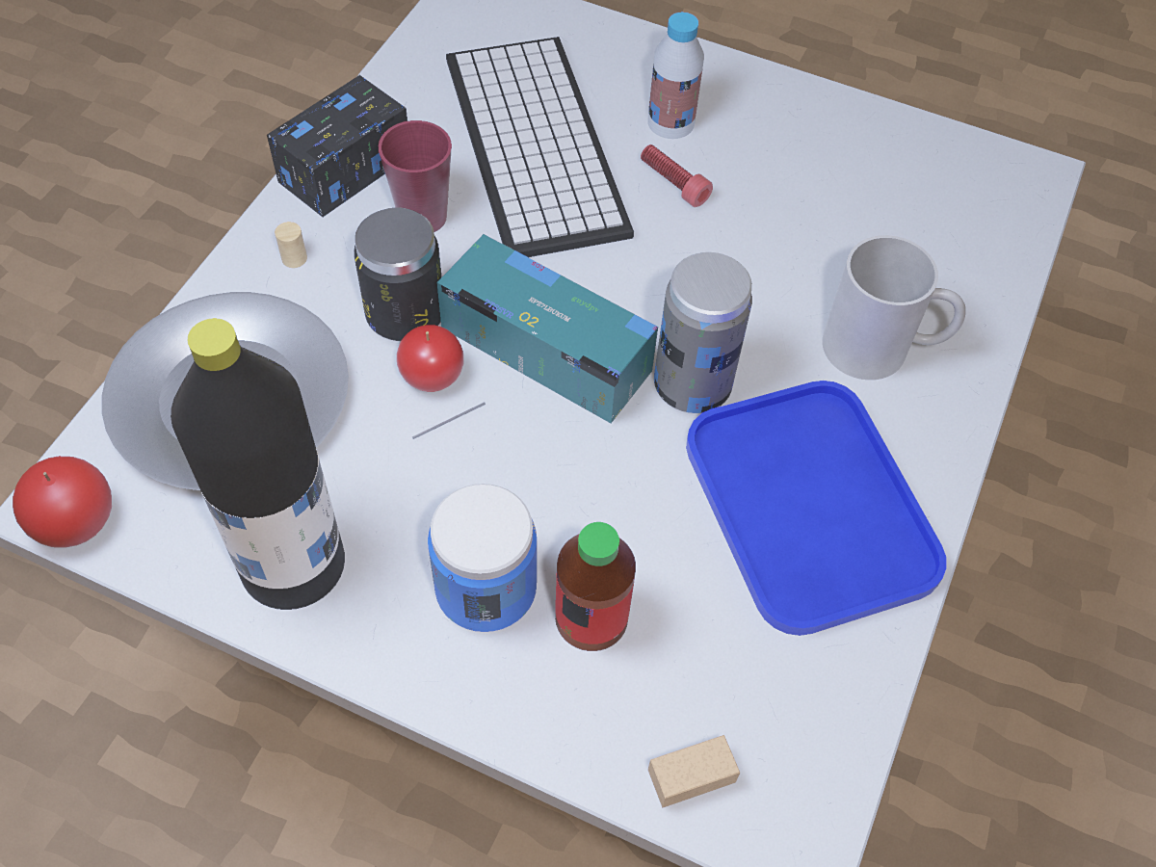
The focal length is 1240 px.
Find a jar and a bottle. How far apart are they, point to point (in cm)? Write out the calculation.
Jar: at (702, 331), depth ≈ 102.6 cm
Bottle: at (676, 79), depth ≈ 125.8 cm
Difference in the image plane ≈ 27.6 cm
Depth difference = 125.8 - 102.6 = 23.2 cm
Total distance = √(difference in the image plane² + depth difference²) = √(27.6² + 23.2²) = 36.1 cm
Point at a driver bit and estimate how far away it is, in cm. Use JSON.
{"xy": [448, 420], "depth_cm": 111.8}
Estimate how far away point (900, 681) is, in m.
0.997
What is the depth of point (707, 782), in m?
0.921
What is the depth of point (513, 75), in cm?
135.2
